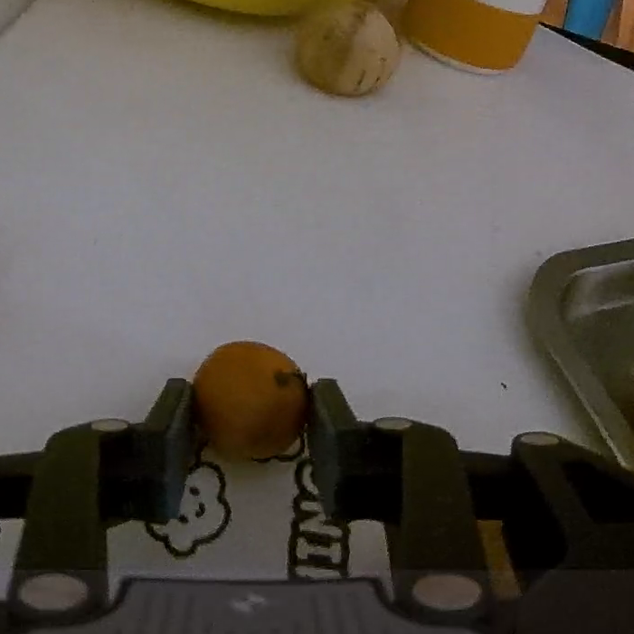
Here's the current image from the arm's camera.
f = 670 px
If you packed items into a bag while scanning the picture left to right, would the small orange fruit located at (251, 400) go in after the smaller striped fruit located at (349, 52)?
No
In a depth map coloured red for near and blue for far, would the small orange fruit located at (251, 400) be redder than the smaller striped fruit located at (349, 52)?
Yes
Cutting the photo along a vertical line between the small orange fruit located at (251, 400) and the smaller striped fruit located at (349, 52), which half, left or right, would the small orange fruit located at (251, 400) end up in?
Left
